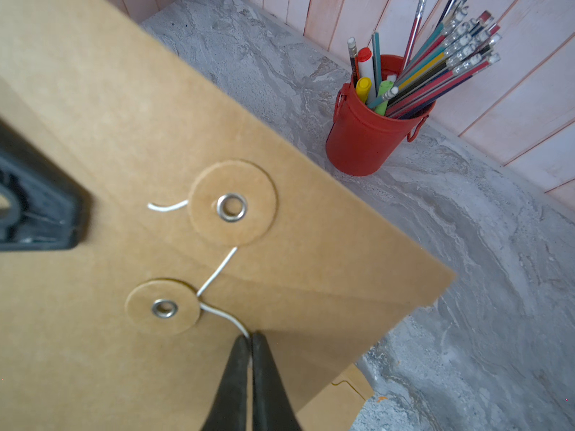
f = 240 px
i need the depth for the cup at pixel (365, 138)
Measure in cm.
31.8 cm
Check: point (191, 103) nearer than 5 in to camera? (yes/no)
yes
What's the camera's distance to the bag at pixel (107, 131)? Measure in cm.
5.6 cm
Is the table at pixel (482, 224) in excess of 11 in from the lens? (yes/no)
yes
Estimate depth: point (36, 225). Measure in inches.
2.2 in
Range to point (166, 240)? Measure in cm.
7.1 cm
